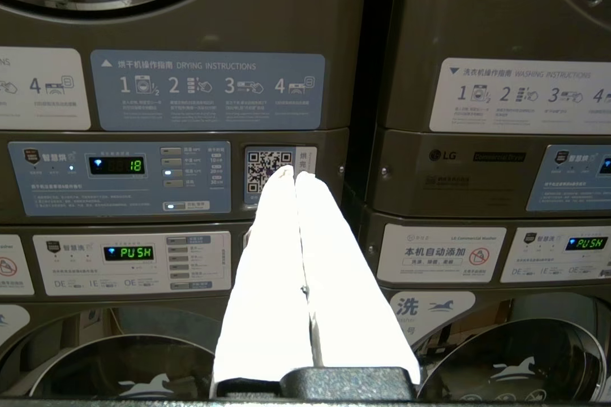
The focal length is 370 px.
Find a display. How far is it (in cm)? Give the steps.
Pixel: (105, 165)
Opposite edges: (89, 165), (144, 165)
Size in the image = 144 - 89 = 55 px
True size ≈ 6.9 cm
Depth = focal length · true size / size in the image = 370 · 6.9 / 55 = 46.4 cm
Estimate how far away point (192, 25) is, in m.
0.424
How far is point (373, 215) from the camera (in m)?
0.581
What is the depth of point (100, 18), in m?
0.411
